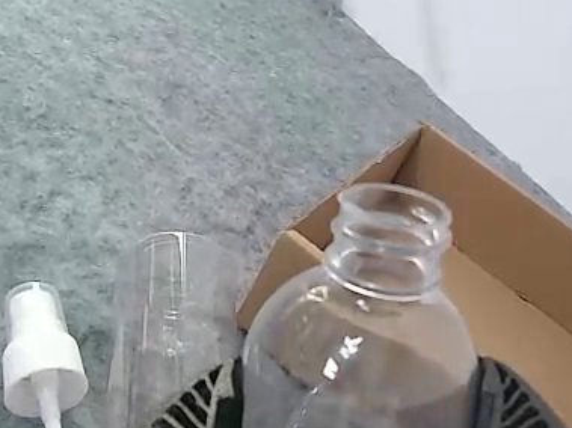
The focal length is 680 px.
What's the z-distance of the spot at pixel (299,186) from the camera in inches? Round it.
about 14 in
What depth would a depth sensor at the camera report for the spot at pixel (139,253) in inches? Round it.
about 11 in
In this picture, how far from the camera is the spot at pixel (124,219) in inches? Round it.
about 12 in
What's the distance between the spot at pixel (139,253) and the spot at pixel (47,190) in inches? Round it.
about 2 in
Checking: how far is the spot at pixel (518,425) from my camera right now in inches? Round it.
about 4 in
Find the distance between the spot at pixel (305,347) and the camera. [inches] Round it.
about 5 in
